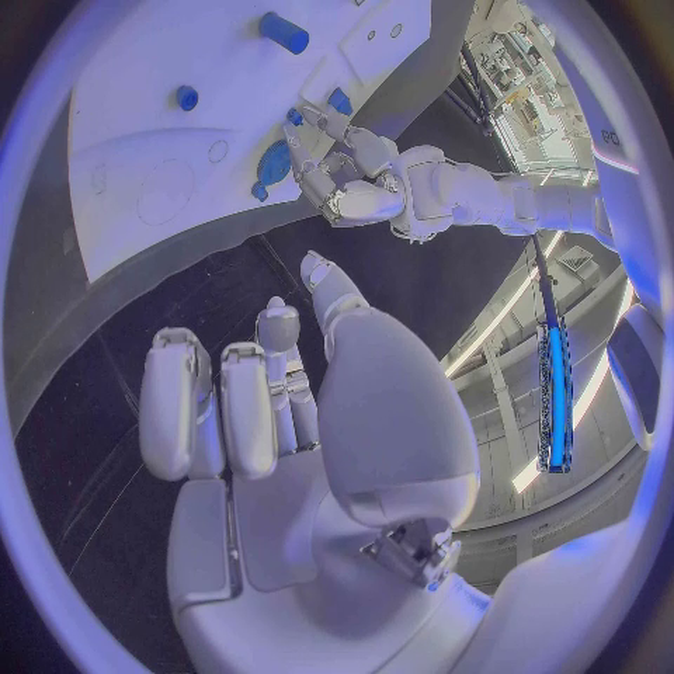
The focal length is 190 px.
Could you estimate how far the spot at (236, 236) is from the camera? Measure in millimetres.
275
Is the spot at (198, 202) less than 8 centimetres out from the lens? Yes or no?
no
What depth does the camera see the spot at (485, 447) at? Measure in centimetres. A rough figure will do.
212
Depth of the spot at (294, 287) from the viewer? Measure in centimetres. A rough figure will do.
100
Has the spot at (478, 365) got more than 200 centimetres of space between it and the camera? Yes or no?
yes
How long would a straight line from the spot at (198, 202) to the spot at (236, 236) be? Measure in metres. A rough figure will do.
0.11
